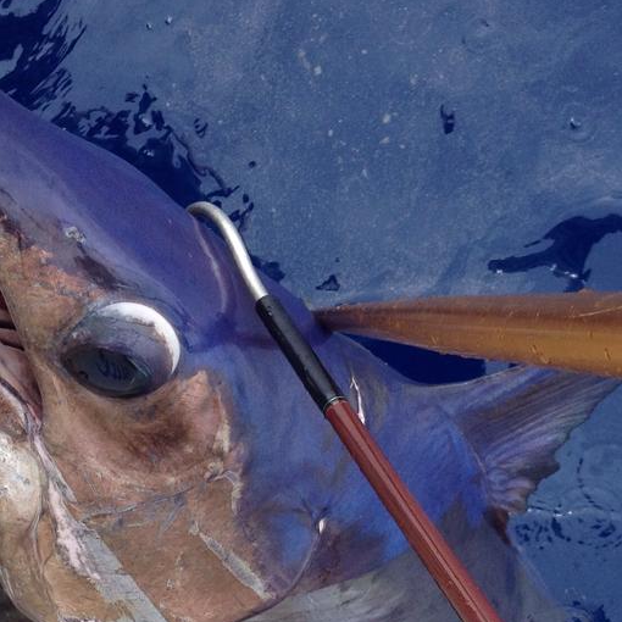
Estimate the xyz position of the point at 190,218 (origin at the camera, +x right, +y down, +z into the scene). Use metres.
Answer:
(-0.24, -0.18, 2.17)

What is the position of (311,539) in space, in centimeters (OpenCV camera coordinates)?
(0, 47, 224)

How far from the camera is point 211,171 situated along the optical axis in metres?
3.45

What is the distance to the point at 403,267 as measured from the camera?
3.60 metres

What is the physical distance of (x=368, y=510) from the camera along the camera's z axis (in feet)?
7.80

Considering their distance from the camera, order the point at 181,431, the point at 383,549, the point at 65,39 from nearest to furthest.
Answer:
the point at 181,431 < the point at 383,549 < the point at 65,39

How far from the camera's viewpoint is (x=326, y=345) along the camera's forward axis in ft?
7.76

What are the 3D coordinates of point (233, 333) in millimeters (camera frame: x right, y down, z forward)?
(-147, 43, 2083)

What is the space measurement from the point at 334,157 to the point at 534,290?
0.79 meters

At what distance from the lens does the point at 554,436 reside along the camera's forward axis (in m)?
2.75

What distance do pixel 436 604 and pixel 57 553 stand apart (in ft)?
3.39

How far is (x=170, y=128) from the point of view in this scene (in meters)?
3.43

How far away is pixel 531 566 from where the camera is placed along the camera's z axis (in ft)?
10.8

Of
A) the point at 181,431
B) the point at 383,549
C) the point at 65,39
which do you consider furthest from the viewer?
the point at 65,39

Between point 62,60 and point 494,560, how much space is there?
6.34 ft

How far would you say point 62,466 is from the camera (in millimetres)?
1987

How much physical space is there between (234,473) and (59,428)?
13.7 inches

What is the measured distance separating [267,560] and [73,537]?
1.27 ft

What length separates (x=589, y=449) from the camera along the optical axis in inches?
141

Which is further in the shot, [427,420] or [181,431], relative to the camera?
[427,420]

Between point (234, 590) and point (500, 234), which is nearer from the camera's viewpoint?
point (234, 590)

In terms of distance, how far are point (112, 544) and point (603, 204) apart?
2212 mm

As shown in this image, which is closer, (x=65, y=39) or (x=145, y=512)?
(x=145, y=512)
